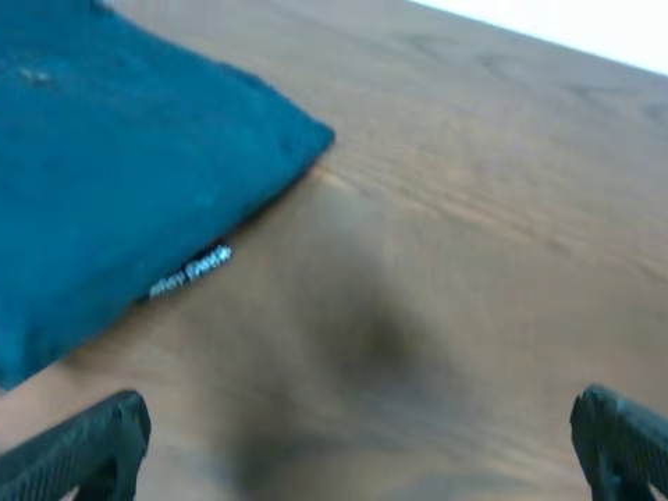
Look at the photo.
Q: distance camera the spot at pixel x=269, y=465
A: The camera is 9.8 in from the spot at pixel x=269, y=465.
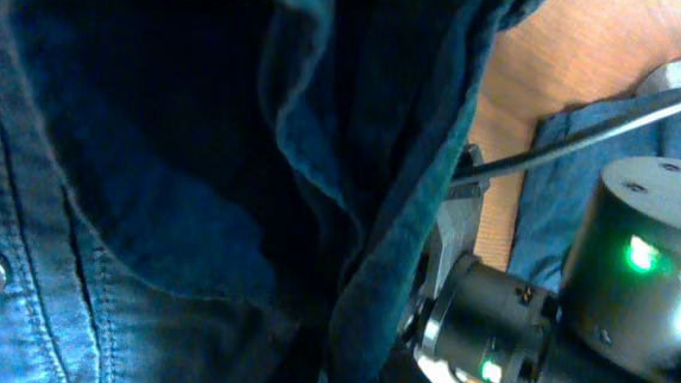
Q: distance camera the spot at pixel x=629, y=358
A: The camera is 5.0 in from the spot at pixel x=629, y=358.
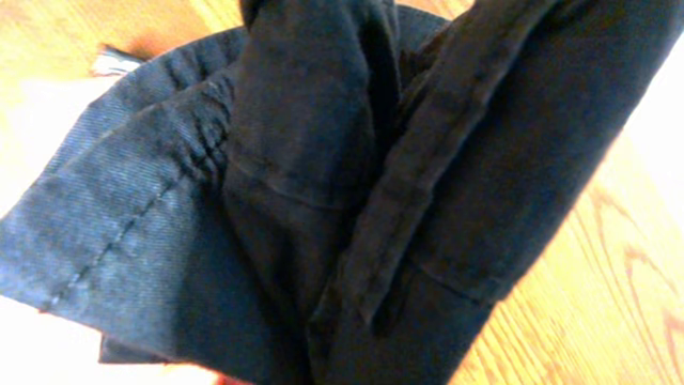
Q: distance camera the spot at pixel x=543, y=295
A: The camera is 14.4 in from the spot at pixel x=543, y=295.
